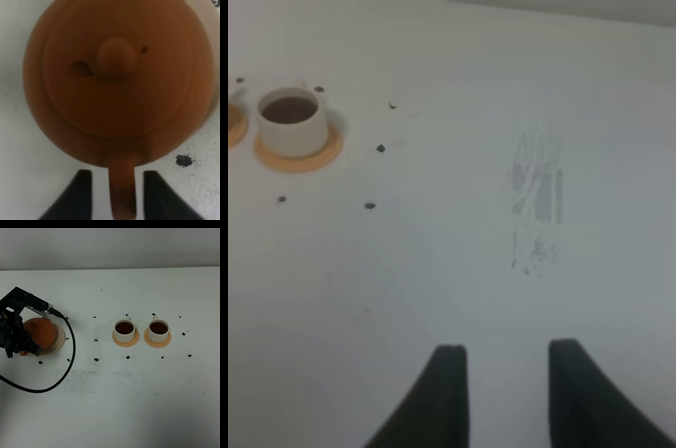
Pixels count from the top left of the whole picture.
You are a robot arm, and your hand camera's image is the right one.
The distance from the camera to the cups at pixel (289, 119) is 19.8 inches.
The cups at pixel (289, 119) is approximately 2.1 inches in width.
